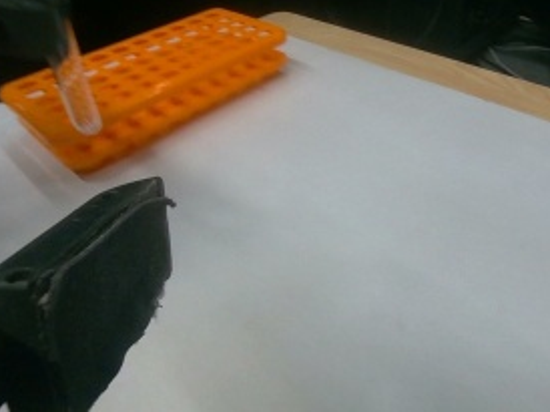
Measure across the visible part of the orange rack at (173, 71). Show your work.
Physical size: about 23.3 cm
Edges: (33, 133), (282, 42)
Apparent size = sqrt((282 - 33)^2 + (133 - 42)^2) = 265 px
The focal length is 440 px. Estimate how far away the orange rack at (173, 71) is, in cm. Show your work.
Distance from the camera = focal length * physical size / apparent size = 440 * 23.3 / 265 = 38.7 cm
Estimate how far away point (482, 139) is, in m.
0.365
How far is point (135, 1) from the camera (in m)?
1.114
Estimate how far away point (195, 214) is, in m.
0.316
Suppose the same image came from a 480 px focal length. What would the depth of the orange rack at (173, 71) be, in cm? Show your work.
Distance from the camera = focal length * physical size / apparent size = 480 * 23.3 / 265 = 42.2 cm
